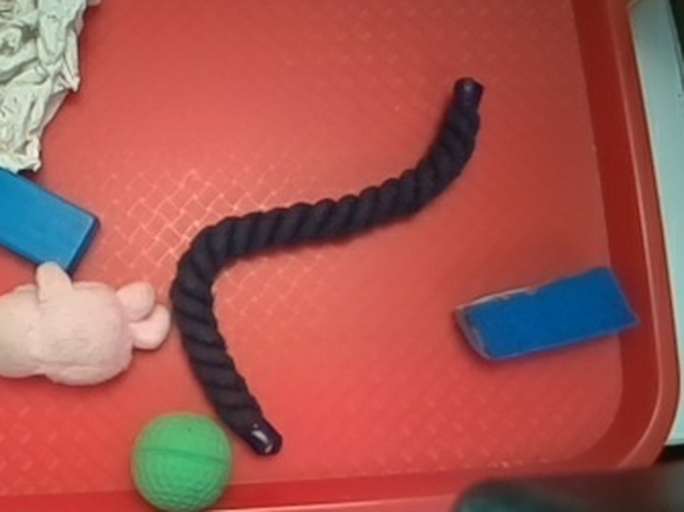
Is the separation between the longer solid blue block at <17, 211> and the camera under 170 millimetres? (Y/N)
N
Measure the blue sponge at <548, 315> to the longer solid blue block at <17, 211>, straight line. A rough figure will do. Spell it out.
two hundred nineteen millimetres
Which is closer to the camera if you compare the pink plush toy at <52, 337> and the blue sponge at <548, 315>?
the pink plush toy
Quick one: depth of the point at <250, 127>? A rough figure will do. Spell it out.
two hundred ninety-six millimetres
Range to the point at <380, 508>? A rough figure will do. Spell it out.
two hundred sixty-one millimetres
